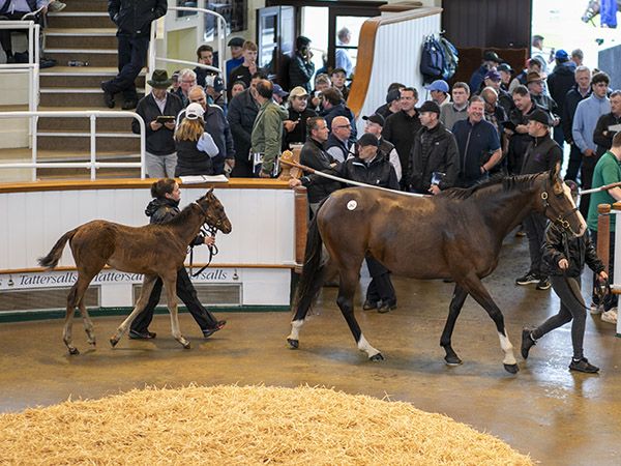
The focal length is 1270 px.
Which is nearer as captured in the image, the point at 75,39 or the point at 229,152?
the point at 229,152

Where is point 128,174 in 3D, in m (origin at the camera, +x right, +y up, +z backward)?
(-2.06, 0.66, -14.39)

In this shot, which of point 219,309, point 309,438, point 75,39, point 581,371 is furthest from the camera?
point 75,39

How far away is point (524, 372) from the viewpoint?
1016 centimetres

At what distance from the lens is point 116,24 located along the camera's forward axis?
1516cm

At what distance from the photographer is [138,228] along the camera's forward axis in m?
10.8

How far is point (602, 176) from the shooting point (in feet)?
38.7

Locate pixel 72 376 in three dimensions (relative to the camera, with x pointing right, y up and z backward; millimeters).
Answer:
(-1869, -1128, -10000)

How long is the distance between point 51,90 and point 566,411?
857 centimetres

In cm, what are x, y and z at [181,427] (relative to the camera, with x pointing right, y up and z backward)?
(-81, -122, -800)

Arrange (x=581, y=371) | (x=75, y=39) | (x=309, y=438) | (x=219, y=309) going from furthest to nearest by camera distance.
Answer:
1. (x=75, y=39)
2. (x=219, y=309)
3. (x=581, y=371)
4. (x=309, y=438)

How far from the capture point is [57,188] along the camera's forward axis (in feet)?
38.3

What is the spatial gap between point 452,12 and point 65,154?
1085 centimetres

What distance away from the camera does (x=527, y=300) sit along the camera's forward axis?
496 inches

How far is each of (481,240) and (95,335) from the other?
354 centimetres

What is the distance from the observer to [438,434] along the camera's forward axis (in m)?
8.00

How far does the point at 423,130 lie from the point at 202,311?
327cm

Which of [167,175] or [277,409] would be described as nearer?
[277,409]

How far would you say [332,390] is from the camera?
9.16 metres

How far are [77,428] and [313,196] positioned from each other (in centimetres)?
524

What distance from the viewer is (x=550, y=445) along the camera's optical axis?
833 cm

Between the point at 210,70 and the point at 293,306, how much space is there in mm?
4708

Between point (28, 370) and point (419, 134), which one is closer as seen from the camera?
point (28, 370)
